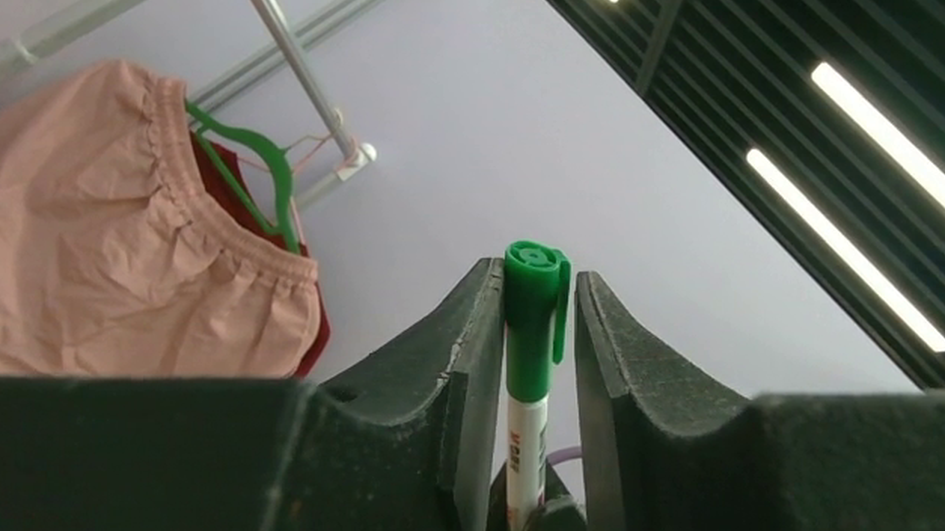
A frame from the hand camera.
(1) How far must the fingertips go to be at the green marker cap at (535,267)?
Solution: 0.9 centimetres
